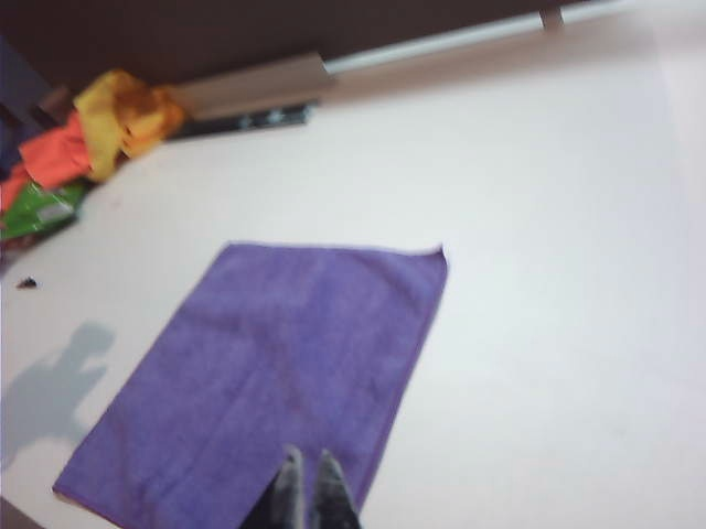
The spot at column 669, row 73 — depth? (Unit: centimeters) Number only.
47
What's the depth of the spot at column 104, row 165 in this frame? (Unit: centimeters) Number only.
90
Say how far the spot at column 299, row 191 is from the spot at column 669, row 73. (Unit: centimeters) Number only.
40
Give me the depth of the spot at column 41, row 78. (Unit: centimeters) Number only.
108
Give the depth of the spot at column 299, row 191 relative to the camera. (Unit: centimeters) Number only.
61
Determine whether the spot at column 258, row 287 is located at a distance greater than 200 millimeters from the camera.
yes
